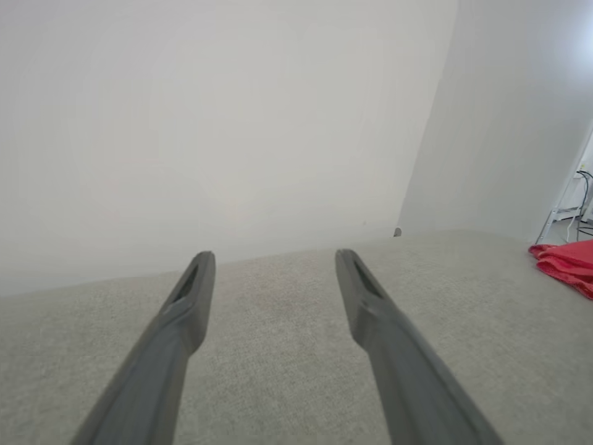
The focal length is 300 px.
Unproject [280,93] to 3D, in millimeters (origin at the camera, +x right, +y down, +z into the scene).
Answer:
(-25, -197, 453)

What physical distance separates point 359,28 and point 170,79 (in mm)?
307

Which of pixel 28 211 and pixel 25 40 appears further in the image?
pixel 28 211

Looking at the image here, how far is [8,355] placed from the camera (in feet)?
0.675

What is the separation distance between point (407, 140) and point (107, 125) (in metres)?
0.547

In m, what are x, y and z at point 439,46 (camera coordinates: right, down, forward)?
(0.269, -0.333, 0.575)

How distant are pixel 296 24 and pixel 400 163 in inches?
14.19

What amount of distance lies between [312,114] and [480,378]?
0.410m

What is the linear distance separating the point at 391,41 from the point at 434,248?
35.3 cm

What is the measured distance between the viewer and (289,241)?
0.592m

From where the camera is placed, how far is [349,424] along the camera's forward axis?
0.191m

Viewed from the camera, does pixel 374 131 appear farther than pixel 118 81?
Yes

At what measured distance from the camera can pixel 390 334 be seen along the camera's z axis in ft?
0.242

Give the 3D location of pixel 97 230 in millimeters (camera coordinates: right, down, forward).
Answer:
(-280, 12, 407)

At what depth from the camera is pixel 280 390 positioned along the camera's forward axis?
0.206m

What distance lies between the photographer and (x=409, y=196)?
720 millimetres

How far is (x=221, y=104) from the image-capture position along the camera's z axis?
41.5 cm

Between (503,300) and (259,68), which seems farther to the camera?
(259,68)

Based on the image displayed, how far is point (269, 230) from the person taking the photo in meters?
0.558

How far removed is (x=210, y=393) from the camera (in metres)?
0.199

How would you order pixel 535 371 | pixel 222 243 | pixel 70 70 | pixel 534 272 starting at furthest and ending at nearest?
pixel 222 243
pixel 534 272
pixel 70 70
pixel 535 371

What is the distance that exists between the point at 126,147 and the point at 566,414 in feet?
1.642

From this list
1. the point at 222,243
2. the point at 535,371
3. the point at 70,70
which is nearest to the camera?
the point at 535,371
